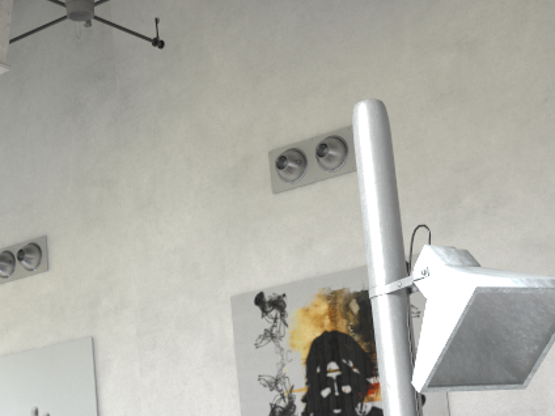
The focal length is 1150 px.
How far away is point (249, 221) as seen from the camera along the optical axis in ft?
40.0

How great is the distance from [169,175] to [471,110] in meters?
3.64

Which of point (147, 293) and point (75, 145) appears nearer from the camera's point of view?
point (147, 293)

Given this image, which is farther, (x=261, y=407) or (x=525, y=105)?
(x=261, y=407)

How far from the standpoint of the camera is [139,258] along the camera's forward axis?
13.0 m

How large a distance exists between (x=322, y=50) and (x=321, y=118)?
0.70 m

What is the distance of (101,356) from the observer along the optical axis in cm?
1369

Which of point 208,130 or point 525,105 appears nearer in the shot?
point 525,105

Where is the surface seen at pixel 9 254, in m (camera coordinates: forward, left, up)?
(14.80, 3.47, -0.60)

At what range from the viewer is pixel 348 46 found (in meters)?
11.8

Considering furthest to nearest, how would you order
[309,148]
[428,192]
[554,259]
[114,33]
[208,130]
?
[114,33] > [208,130] > [309,148] > [428,192] > [554,259]

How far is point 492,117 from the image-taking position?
35.4 feet

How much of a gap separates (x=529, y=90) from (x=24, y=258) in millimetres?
6835

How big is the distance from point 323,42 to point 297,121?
82cm

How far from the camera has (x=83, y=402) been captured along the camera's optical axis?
13.7 m

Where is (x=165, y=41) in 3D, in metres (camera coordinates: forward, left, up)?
(13.26, 1.27, 1.86)

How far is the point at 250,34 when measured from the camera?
12.6 m

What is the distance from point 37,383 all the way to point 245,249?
3.81 m

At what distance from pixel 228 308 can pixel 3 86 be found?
5255 mm

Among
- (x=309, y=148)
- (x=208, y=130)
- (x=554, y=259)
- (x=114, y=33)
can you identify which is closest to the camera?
(x=554, y=259)

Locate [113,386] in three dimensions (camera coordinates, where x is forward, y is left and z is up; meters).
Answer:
(13.51, 1.96, -2.13)

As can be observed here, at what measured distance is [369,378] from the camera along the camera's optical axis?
11.0 meters

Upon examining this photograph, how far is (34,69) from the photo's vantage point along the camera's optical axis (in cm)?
1512
